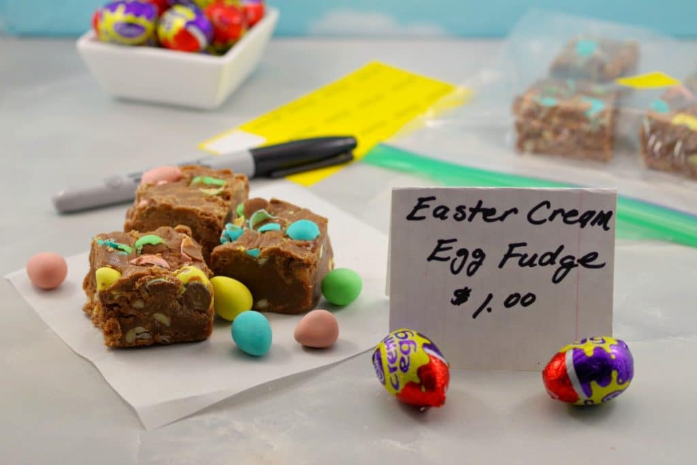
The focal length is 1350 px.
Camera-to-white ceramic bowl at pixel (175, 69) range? 75.1 cm
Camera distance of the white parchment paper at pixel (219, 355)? 52.3 cm
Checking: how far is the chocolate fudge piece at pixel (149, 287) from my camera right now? 51.9 cm
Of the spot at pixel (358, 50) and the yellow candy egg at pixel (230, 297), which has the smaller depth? The yellow candy egg at pixel (230, 297)
